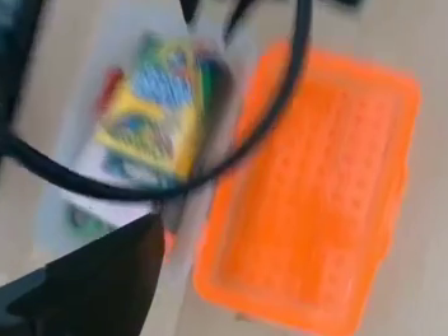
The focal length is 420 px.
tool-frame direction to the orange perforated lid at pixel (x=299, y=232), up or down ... down
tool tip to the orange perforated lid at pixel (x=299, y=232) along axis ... 8.6 in
